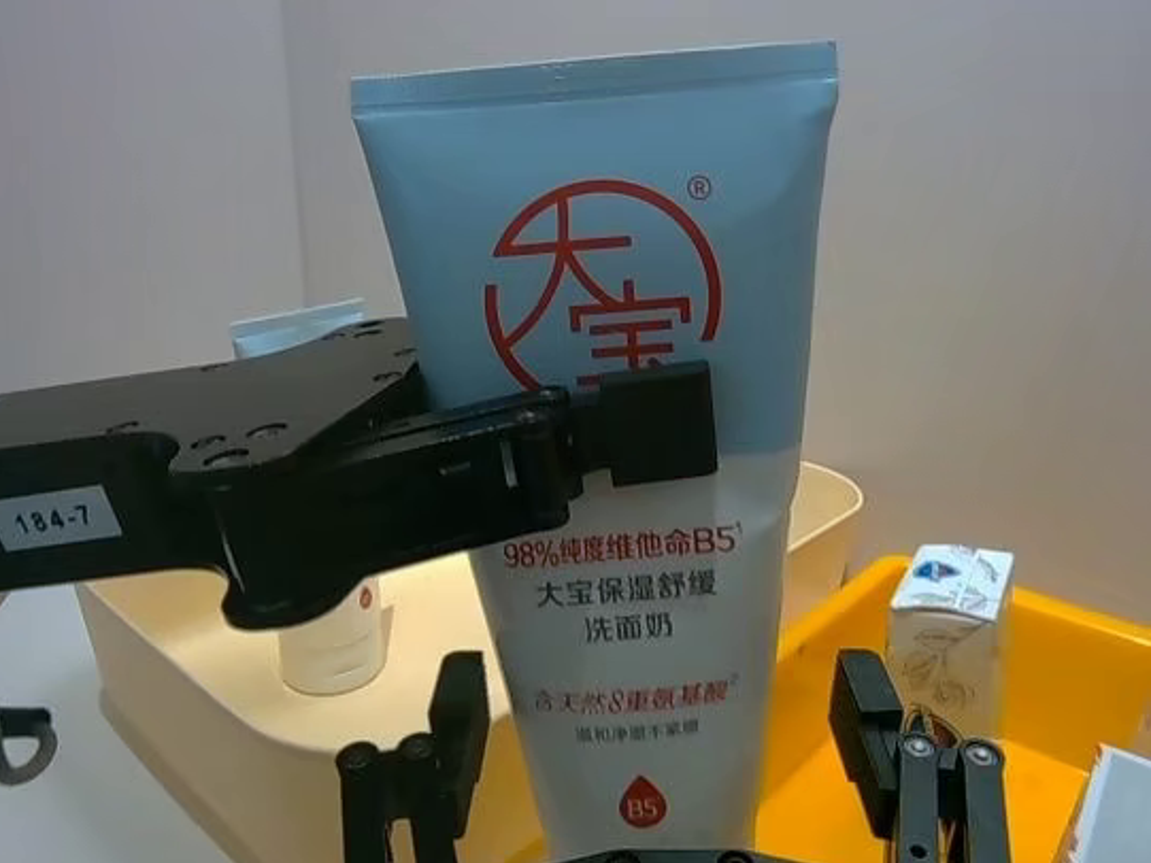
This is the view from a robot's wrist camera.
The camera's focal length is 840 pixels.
The physical width of the white carton at pixel [949, 606] comes out to 3.5 cm.
The white carton at pixel [949, 606] has a depth from the camera of 27.5 cm.
The yellow plastic tray lies at roughly 34.4 cm from the camera.
